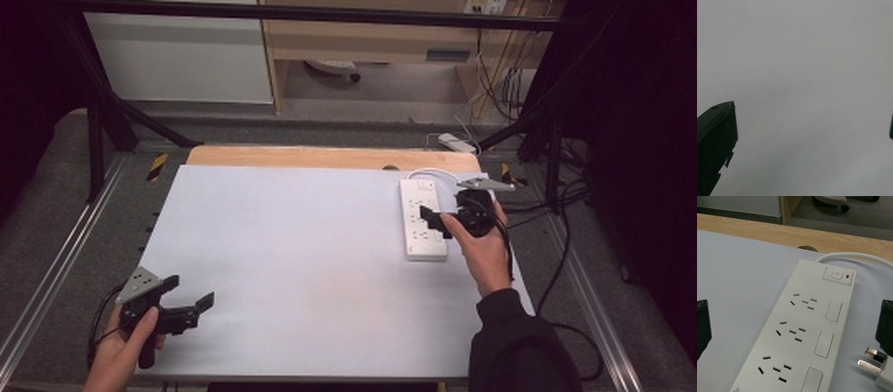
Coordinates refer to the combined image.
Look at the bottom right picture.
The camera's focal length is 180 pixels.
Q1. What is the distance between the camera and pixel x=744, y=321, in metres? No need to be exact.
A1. 0.24 metres

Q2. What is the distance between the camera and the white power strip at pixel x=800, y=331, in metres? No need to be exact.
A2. 0.20 metres

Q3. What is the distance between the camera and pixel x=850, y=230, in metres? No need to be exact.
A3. 1.48 metres

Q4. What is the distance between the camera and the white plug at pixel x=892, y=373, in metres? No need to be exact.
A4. 0.16 metres

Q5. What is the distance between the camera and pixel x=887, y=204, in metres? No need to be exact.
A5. 1.71 metres

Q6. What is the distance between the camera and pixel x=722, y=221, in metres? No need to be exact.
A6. 0.43 metres

